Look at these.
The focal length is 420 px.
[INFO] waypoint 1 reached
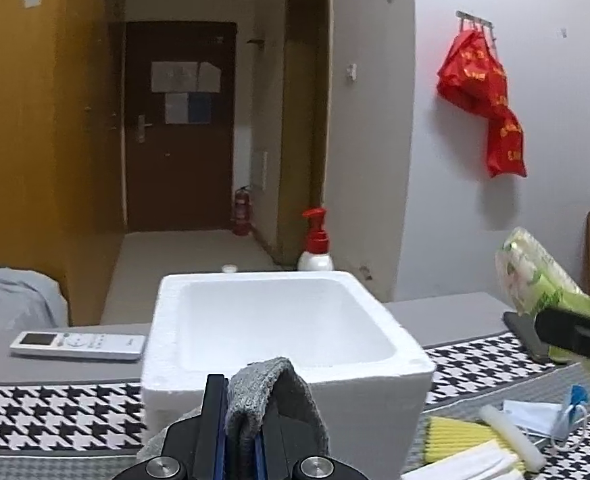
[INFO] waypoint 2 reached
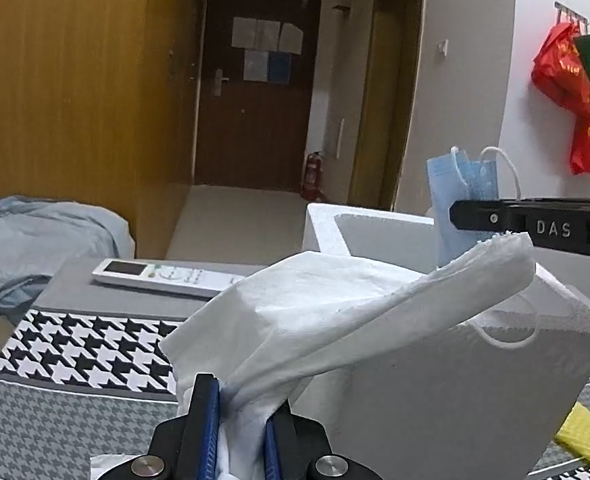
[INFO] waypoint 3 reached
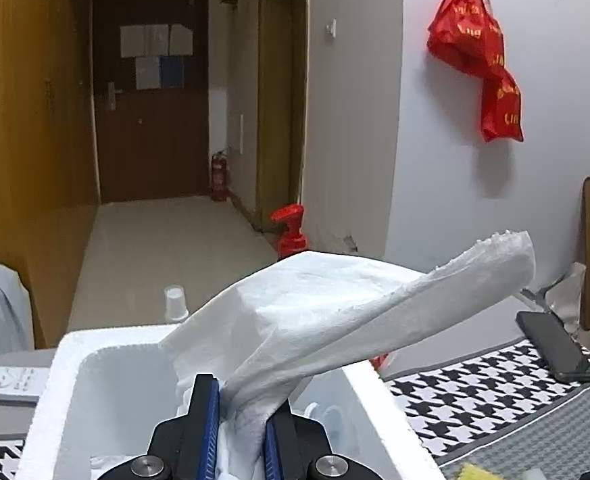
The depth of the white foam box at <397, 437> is 0.165m.
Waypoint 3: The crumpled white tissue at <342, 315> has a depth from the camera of 0.097m.
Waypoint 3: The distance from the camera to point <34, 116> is 1.355m.
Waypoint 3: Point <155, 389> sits 0.229m from the camera.
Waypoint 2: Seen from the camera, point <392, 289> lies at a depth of 0.114m.
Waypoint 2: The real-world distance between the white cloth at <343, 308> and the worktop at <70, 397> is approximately 0.295m.
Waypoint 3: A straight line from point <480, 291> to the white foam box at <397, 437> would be 0.107m long.
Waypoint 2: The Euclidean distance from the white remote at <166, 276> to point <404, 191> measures 1.878m.
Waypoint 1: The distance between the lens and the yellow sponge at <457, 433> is 0.380m.
